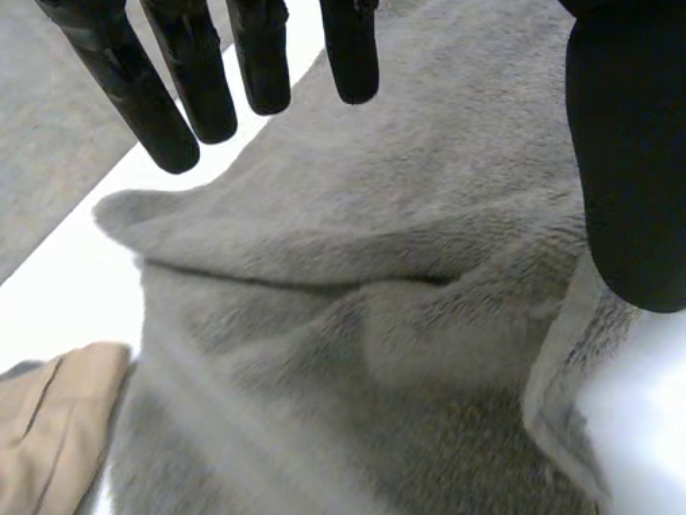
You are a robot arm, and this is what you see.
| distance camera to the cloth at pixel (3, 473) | 11 in |
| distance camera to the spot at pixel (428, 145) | 12 in |
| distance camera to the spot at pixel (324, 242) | 10 in |
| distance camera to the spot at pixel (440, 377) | 7 in |
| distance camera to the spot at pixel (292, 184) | 14 in |
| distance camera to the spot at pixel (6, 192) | 23 in |
